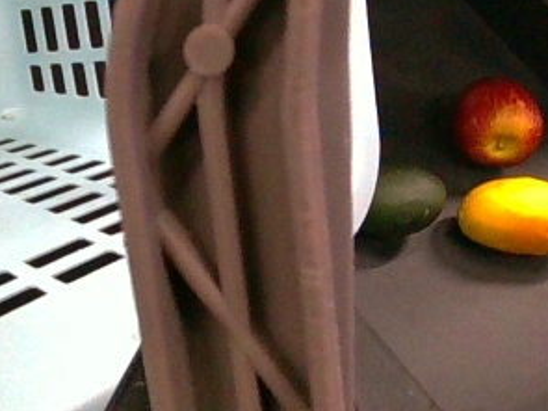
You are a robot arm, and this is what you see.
which is nearer, the red apple at <500, 121> or the handle at <231, 132>
Format: JSON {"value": "handle"}
Tell me if the red apple at <500, 121> would slide into a 0.17 m opening without touching the sides. Format: JSON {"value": true}
From the red apple at <500, 121>, how far is the handle at <231, 132>? [m] Format: JSON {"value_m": 0.676}
